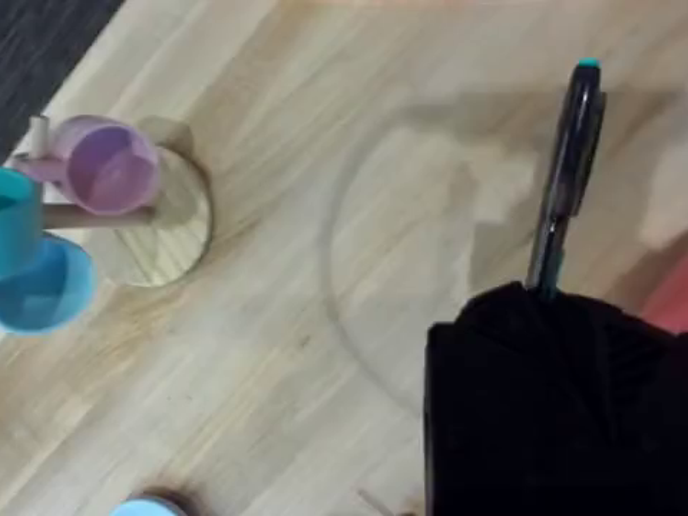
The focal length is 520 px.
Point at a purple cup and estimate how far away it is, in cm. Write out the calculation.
Location: (101, 166)
Endpoints: (71, 201), (119, 123)
Apparent size = sqrt((119 - 71)**2 + (201 - 123)**2) = 92 px
Physical size ~ 5.2 cm
Distance from the camera = focal length * physical size / apparent size = 520 * 5.2 / 92 = 29.4 cm
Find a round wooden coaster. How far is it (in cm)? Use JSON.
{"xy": [146, 255], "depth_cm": 37.1}
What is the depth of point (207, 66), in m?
0.358
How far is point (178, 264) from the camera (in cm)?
36.7
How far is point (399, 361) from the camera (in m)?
0.352
